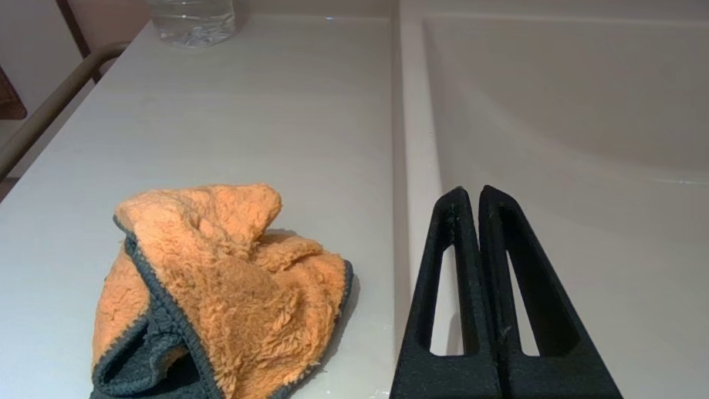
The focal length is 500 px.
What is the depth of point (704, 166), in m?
0.374
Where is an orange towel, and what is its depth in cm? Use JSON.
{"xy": [220, 290], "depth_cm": 17.5}
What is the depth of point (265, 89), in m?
0.388
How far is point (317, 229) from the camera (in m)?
0.279
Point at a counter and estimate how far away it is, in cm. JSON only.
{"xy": [260, 96], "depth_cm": 38.0}
